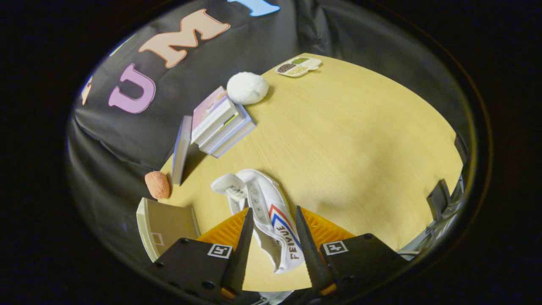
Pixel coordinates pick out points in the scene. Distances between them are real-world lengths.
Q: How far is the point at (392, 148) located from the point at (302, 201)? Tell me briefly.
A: Best guess: 20.6 centimetres.
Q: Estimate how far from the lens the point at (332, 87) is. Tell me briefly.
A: 31.0 centimetres, roughly.
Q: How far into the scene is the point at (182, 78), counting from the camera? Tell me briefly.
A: The point at (182, 78) sits about 42.8 centimetres away.
